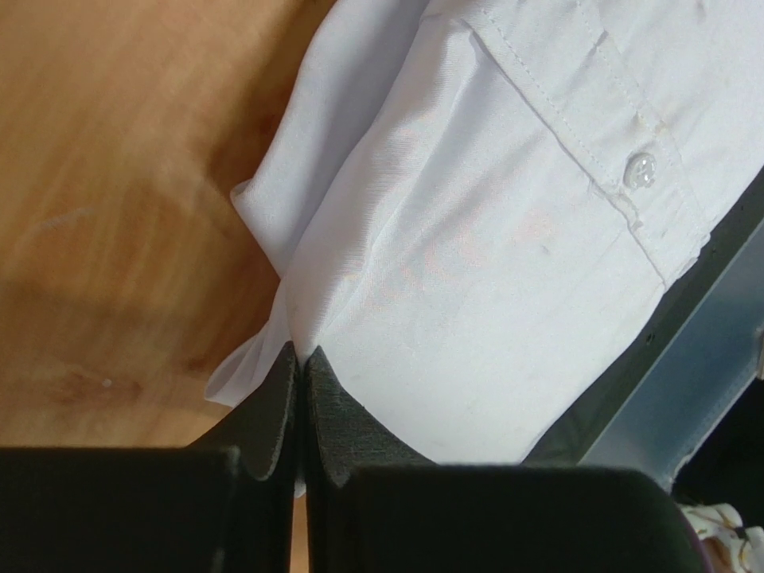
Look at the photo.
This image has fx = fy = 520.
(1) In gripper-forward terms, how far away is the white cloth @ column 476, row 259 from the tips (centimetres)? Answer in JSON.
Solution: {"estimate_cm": 4.9}
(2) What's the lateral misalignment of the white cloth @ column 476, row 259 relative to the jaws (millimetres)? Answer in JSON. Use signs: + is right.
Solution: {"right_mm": 63}
